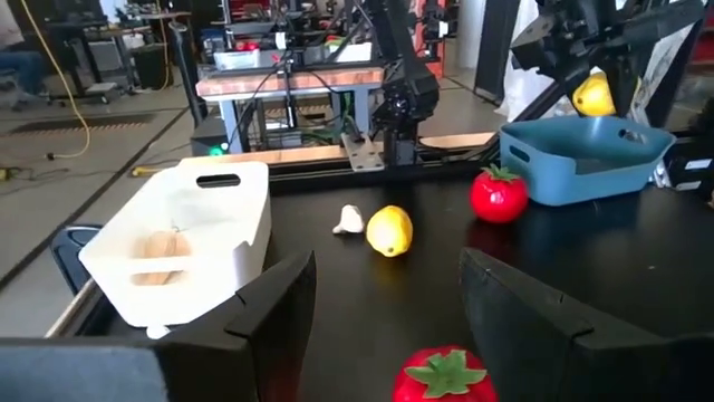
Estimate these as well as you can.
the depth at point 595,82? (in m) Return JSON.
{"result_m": 0.402}
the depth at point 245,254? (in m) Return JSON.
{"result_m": 0.324}
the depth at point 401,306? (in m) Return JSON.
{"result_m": 0.346}
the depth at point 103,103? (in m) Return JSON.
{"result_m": 4.811}
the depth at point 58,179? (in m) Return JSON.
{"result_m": 2.822}
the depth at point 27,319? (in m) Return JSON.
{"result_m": 1.530}
